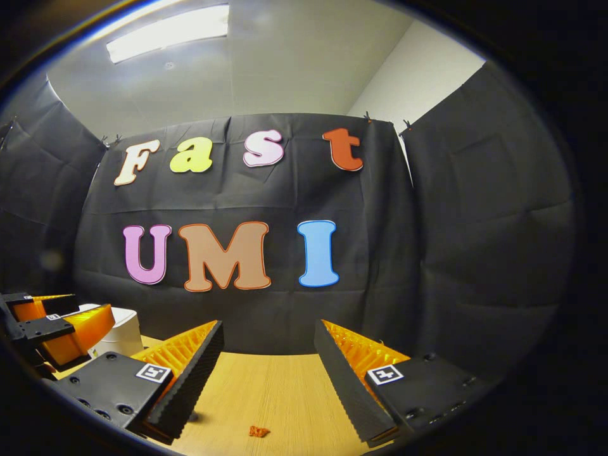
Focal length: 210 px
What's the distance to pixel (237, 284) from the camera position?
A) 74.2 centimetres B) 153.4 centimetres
A)
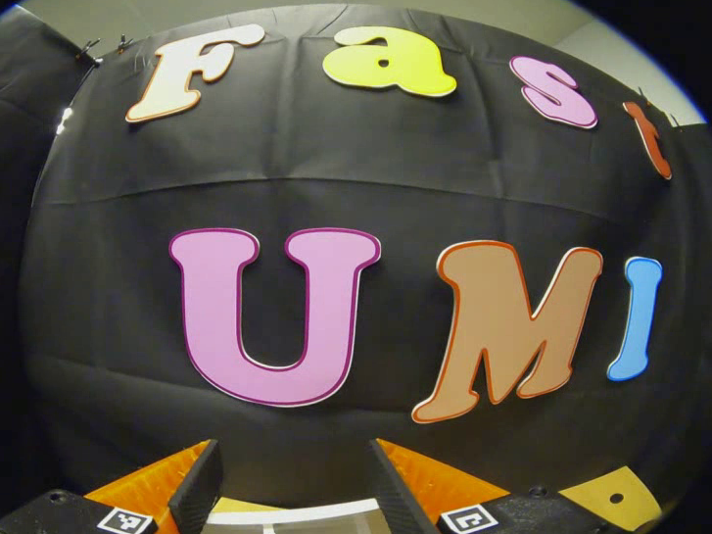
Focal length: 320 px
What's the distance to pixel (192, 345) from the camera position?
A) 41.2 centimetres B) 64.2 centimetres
A)
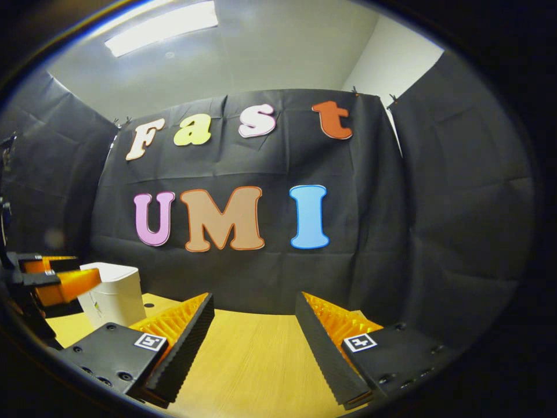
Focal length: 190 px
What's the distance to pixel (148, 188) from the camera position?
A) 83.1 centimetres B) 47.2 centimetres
A)
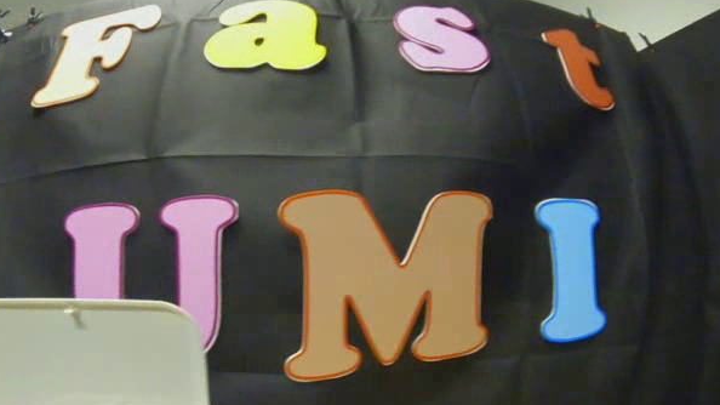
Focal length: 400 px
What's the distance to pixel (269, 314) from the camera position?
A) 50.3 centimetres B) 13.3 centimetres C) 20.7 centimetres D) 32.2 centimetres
A)
